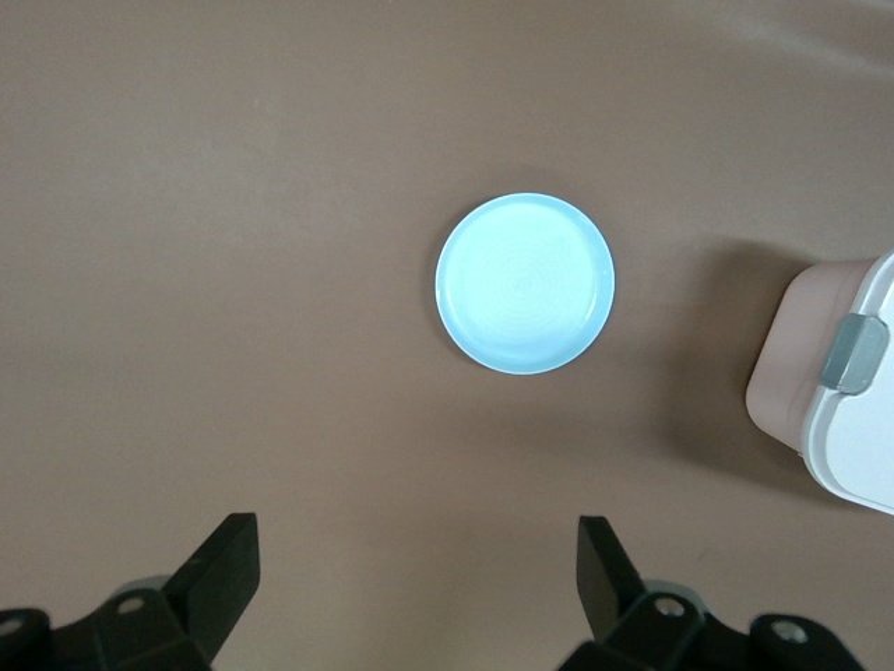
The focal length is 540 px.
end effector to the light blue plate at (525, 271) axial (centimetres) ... 41.8
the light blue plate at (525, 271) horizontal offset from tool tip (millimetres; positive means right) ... 88
